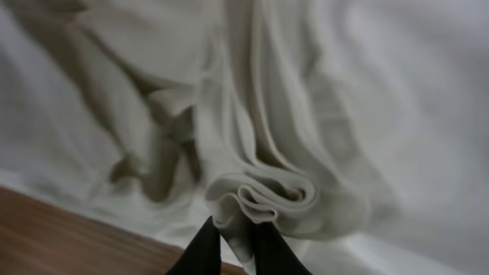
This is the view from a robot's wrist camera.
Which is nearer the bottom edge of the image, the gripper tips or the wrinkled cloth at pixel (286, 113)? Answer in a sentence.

The gripper tips are nearer the bottom of the image than the wrinkled cloth at pixel (286, 113).

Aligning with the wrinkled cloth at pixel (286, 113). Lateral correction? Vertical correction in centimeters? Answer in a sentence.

Aiming the tool tip at the wrinkled cloth at pixel (286, 113) without moving forward requires 1.6 cm right and 4.1 cm up.

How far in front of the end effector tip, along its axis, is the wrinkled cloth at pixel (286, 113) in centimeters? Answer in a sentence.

Counting only the direction the gripper points, the wrinkled cloth at pixel (286, 113) is ahead of the jaw tips by 1.6 cm.

